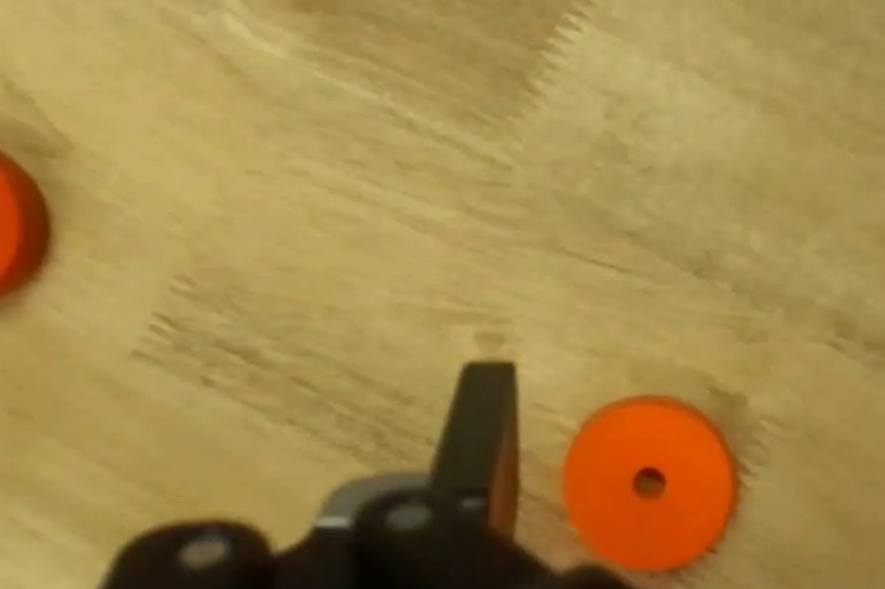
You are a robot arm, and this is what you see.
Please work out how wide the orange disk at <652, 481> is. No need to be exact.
Approximately 4cm.
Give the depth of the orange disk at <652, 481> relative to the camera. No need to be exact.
About 25cm.
